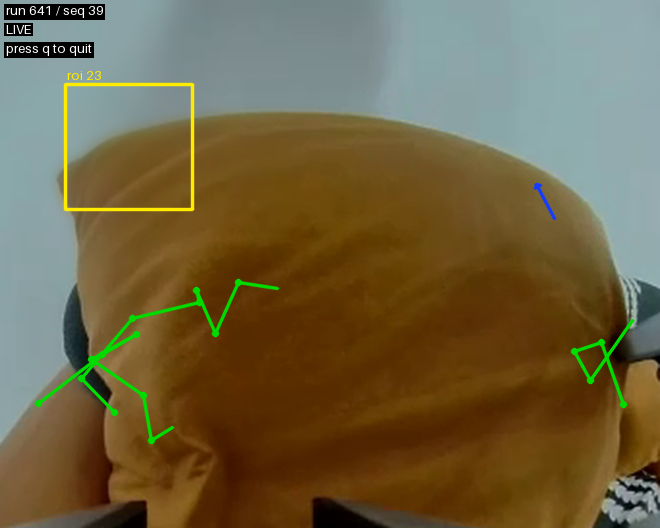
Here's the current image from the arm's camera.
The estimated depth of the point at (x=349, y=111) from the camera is 324 mm.
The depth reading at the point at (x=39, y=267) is 205 mm.
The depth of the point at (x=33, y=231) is 201 mm.
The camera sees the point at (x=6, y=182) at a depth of 184 mm.
